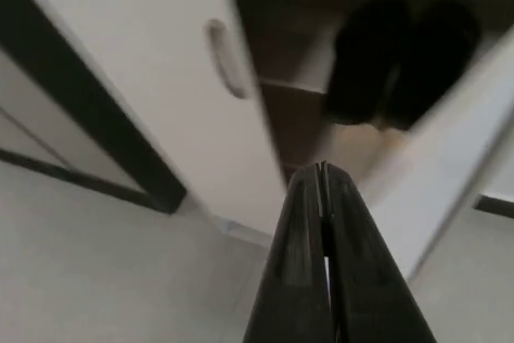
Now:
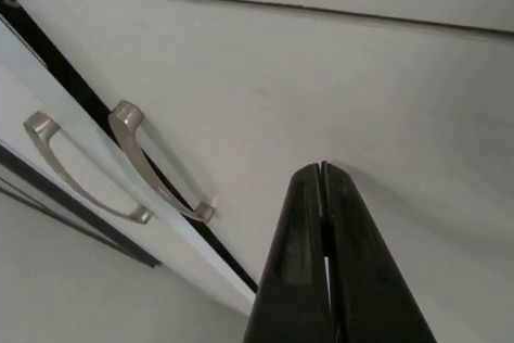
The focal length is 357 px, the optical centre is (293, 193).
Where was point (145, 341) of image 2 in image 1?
[171, 273]
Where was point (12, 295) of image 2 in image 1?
[40, 250]
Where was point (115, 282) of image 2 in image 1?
[137, 230]
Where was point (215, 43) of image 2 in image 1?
out of view
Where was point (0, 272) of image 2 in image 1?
[25, 232]
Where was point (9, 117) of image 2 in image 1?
[159, 41]
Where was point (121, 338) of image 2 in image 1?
[149, 273]
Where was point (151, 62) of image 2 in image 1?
out of view
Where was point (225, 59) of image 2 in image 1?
out of view
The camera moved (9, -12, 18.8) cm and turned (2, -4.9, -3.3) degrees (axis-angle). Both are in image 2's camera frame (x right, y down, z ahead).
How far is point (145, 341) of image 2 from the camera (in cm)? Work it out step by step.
In image 1: (171, 273)
Lens distortion: small
Corrected for the turn = (171, 273) rotated by (-2, 4.9, 3.3) degrees = (199, 278)
Shift in y = 278 - 341 = -63 px
Pixels from centre = 278 - 193 = 85 px
Depth = (focal length * move down - pixels from centre * move ahead) / shift = (357 * (-12) - 85 * 18.8) / (-63) = (-4284 - 1598) / (-63) = -5882 / (-63) = 93.4 cm
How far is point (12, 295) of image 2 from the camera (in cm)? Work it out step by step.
In image 1: (40, 250)
Lens distortion: small
Corrected for the turn = (40, 250) rotated by (-2, 4.9, 3.3) degrees = (79, 246)
Shift in x = 79 - 12 = 67 px
Pixels from centre = 79 - 293 = -214 px
Depth = (focal length * move right - pixels from centre * move ahead) / shift = (357 * 9 - (-214) * 18.8) / 67 = (3213 - (-4023.2)) / 67 = 7236.2 / 67 = 108.0 cm
